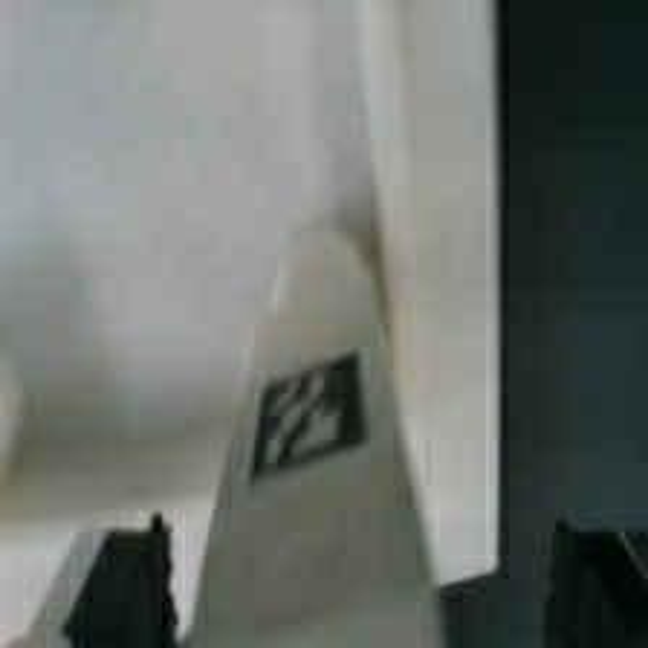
[request] Check whether the point at (192,345) lies at a greater depth than the point at (484,397). Write 1 for yes and 0 for no.
[reply] 1
[request] Please tell me the depth of the point at (79,241) as seen from the camera. No need to be exact.
[reply] 0.14m
[request] distance camera the point at (189,418)
No need to be exact.
[reply] 0.15m
[request] I'm wondering how far the point at (458,409) is from the point at (189,418). No need to be exact.
[reply] 0.09m
